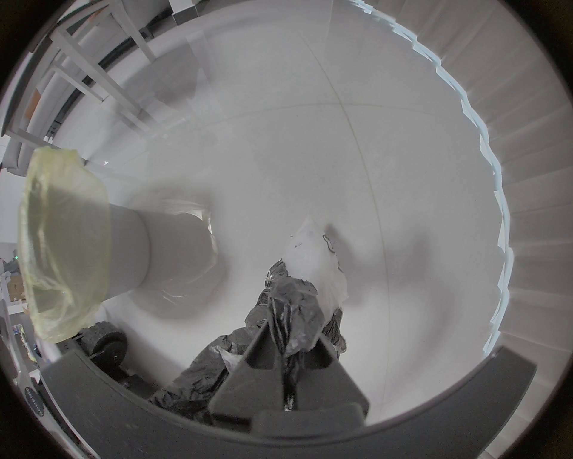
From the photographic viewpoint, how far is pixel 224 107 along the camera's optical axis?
0.873 feet

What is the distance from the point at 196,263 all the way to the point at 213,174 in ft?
0.538

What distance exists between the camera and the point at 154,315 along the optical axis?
0.815 ft

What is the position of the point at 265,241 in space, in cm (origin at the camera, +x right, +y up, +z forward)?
(-3.6, -1.8, 25.7)

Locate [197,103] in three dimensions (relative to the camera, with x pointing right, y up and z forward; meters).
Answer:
(-0.209, 0.296, 0.267)

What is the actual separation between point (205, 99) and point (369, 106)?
1.244 ft

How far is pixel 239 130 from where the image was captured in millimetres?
264

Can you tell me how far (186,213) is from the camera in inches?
10.13

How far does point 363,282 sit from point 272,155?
0.282 metres

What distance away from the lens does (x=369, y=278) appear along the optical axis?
25.6 cm

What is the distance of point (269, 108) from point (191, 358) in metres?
0.561

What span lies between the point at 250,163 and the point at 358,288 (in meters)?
0.297

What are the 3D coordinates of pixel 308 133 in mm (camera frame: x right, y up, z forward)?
(42, 184, 264)

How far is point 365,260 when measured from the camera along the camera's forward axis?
0.257 m

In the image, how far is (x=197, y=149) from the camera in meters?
0.262

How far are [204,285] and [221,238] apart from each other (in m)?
0.093

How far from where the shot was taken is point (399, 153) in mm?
266

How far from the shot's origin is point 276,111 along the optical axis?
10.46 inches
